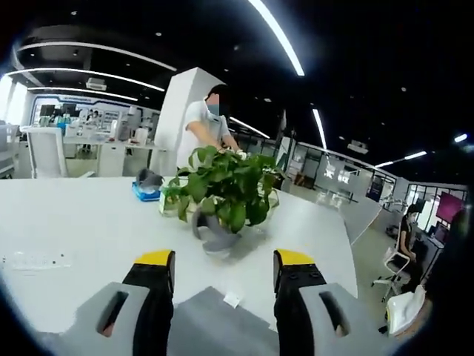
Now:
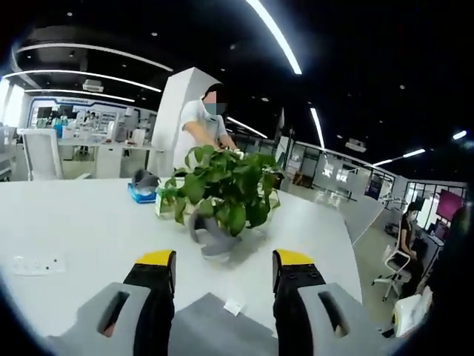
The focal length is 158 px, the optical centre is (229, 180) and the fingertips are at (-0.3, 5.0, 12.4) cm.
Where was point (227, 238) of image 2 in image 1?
[227, 235]
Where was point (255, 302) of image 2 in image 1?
[253, 297]
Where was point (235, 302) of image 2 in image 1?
[235, 295]
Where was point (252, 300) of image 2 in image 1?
[251, 294]
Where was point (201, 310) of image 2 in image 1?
[202, 302]
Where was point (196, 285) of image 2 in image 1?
[198, 279]
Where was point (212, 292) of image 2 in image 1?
[213, 286]
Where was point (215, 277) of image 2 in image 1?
[216, 272]
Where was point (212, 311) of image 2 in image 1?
[212, 303]
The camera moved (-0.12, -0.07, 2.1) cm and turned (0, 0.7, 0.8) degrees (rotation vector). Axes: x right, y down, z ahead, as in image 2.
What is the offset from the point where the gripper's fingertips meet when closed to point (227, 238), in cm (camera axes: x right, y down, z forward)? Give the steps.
Same point in image 1: (227, 235)
Lens distortion: small
With the camera's turn undone = (227, 235) rotated by (0, -0.7, -0.8) degrees = (226, 235)
Shift in y = 235 - 238 = -3 px, too small to triangulate
Estimated depth ≈ 34.5 cm
Right of the camera ≈ -0.7 cm
Down from the camera ≈ 13.3 cm
From the fingertips = (right, down, depth) - fingertips = (-0.7, 13.3, 34.5) - (-0.3, 5.0, 12.4) = (-0.4, 8.3, 22.1) cm
Between the fingers? no
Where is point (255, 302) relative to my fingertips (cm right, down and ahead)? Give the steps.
Same point in image 1: (253, 297)
Lens distortion: too large to triangulate
Estimated depth ≈ 25.7 cm
Right of the camera ≈ 5.4 cm
Down from the camera ≈ 25.8 cm
From the fingertips = (right, down, depth) - fingertips = (5.4, 25.8, 25.7) - (-0.3, 5.0, 12.4) = (5.7, 20.8, 13.3) cm
Between the fingers? no
